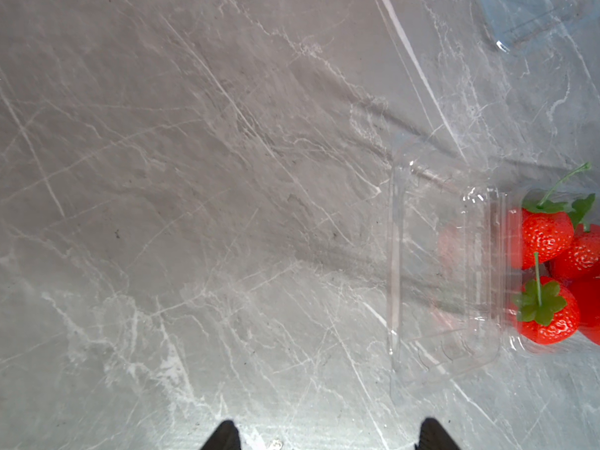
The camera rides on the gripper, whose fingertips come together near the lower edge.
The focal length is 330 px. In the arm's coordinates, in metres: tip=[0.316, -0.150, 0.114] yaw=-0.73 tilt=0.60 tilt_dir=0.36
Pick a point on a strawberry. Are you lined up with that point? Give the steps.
Strawberry: at (591, 257)
Where the gripper would land if lowered vertically: (280, 352)
Gap right in the picture ≈ 0.194 m
Gap up in the picture ≈ 0.052 m
Picture right, in the arm's axes = (cos(yaw), sin(yaw)) = (cos(-0.73), sin(-0.73)) = (0.745, -0.667)
Picture up, in the arm's axes = (-sin(yaw), cos(yaw)) = (0.667, 0.745)
Move = gap right × picture right + gap up × picture up = 0.194 × (0.745, -0.667) + 0.052 × (0.667, 0.745) = (0.179, -0.091) m
New position = tip + move = (0.316, -0.150) + (0.179, -0.091) = (0.495, -0.241) m
Length of the move = √(0.179² + (-0.091)²) = 0.201 m
Lined up (within 0.02 m)? 0.201 ≥ 0.02, so no
